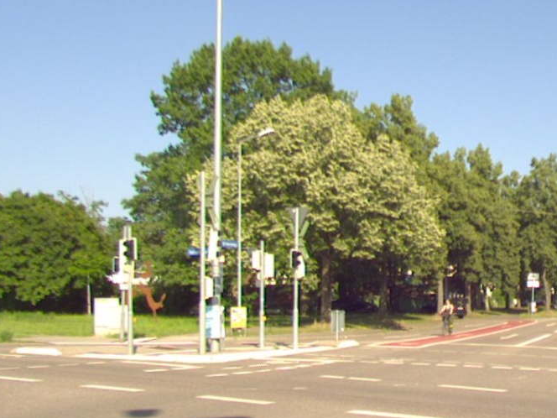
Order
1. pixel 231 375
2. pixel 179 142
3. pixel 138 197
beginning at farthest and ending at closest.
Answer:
1. pixel 179 142
2. pixel 138 197
3. pixel 231 375

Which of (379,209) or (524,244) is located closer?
(379,209)

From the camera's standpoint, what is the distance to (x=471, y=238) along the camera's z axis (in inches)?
2322

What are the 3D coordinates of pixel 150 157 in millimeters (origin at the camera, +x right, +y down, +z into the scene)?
(-9329, -3725, 68628)

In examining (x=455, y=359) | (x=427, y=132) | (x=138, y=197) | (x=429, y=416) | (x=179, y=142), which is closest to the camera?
(x=429, y=416)

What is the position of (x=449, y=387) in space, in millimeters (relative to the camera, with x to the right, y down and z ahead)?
(3033, 3106, 14648)

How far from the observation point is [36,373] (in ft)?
63.5

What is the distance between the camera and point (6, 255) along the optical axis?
240 ft

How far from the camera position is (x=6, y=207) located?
248ft

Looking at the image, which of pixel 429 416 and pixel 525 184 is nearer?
pixel 429 416

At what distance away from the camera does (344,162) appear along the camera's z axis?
4061cm

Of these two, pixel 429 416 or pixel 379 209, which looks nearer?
pixel 429 416

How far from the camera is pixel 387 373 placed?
17.9 meters

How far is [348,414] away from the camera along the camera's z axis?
10983mm

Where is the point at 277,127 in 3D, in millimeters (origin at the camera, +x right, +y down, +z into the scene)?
(123, -3803, 41766)

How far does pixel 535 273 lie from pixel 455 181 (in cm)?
2104

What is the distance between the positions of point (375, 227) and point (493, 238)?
31562 millimetres

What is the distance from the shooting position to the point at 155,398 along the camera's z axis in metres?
13.4

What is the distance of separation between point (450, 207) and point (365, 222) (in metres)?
21.1

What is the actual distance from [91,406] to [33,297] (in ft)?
203

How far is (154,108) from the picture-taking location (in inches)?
2594

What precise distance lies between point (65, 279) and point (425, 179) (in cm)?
3526

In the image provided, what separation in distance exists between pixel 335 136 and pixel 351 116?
197 cm
